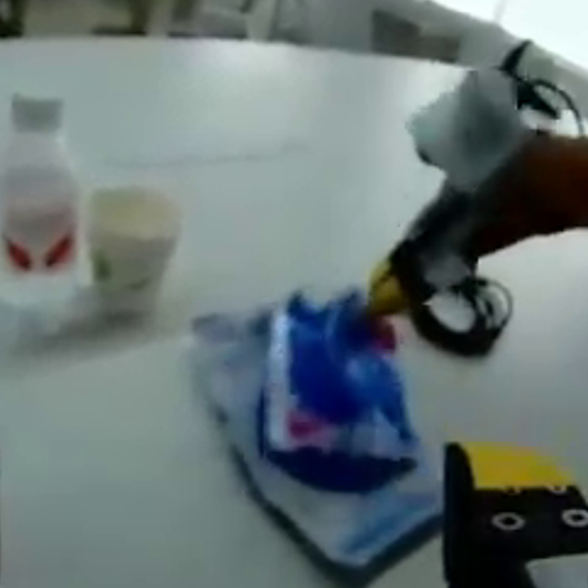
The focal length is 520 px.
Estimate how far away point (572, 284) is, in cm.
56.1
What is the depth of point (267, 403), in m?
0.324
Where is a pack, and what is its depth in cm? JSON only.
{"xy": [318, 418], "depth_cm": 31.2}
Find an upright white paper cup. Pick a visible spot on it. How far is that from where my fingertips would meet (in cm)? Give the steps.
Where the fingertips would meet: pixel (212, 426), depth ≈ 12.4 cm
Upright white paper cup: pixel (132, 245), depth ≈ 35.0 cm
Ahead = object depth − fingertip depth = 35.0 − 12.4 = 22.6 cm
Right of the fingertips ≈ -5.8 cm
Down from the fingertips ≈ -3.7 cm
Straight-line distance = √(ahead² + right² + down²) = √(22.6² + (-5.8)² + (-3.7)²) = 23.6 cm
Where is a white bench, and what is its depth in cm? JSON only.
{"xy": [230, 130], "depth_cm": 74.4}
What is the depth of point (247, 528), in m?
0.264
